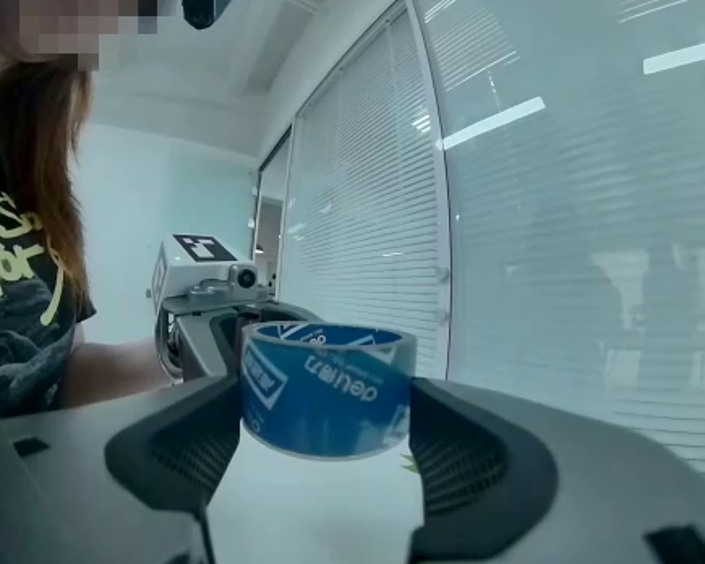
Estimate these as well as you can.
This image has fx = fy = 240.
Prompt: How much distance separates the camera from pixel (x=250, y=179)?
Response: It's about 7.0ft away.

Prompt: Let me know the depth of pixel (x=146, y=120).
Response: That's 5.1ft.

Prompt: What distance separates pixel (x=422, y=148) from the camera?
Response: It's about 2.1ft away.

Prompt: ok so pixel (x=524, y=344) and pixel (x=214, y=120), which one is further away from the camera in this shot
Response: I think pixel (x=214, y=120).

